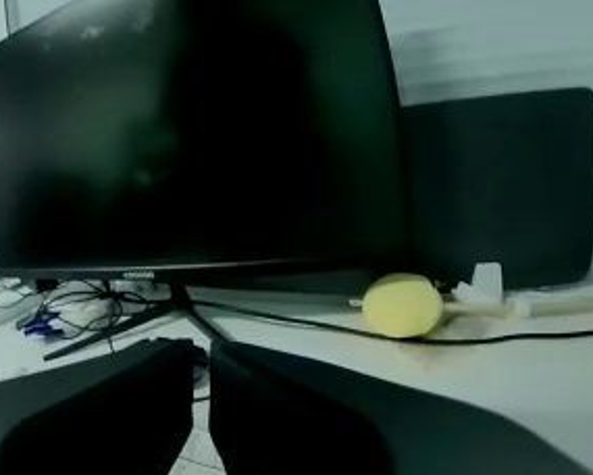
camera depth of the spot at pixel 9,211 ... 357mm
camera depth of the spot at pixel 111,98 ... 307mm
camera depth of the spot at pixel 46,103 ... 306mm
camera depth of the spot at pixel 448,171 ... 403mm
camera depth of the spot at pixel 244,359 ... 85mm
